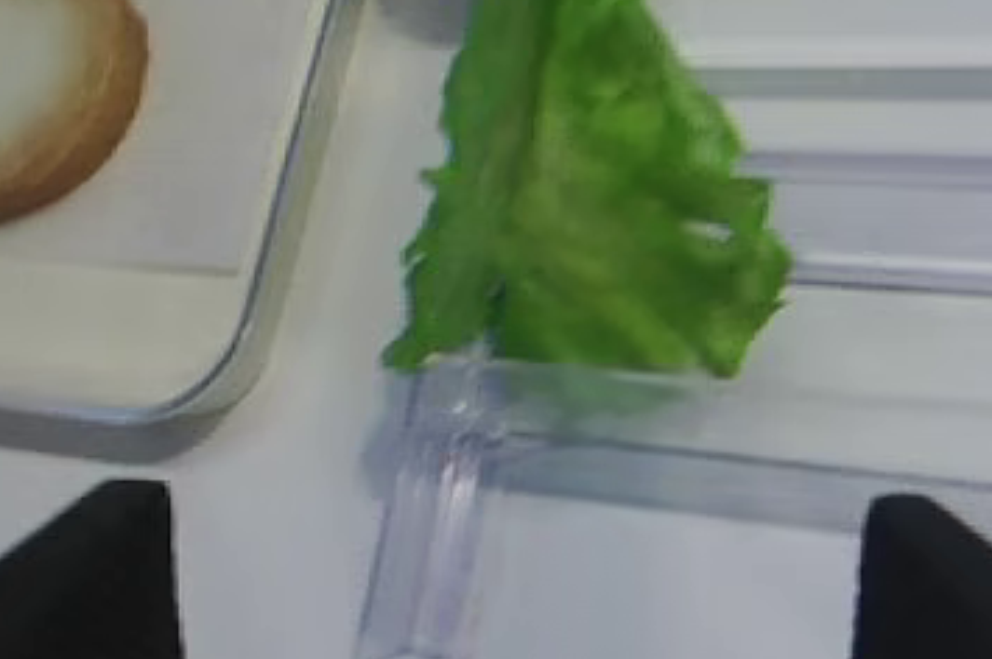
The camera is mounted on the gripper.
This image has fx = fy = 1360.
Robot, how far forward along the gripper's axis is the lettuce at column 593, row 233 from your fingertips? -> Roughly 16.6cm
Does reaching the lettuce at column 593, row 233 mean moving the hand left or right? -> Right
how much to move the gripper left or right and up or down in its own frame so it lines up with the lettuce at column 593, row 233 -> 1.4cm to the right, 2.9cm down
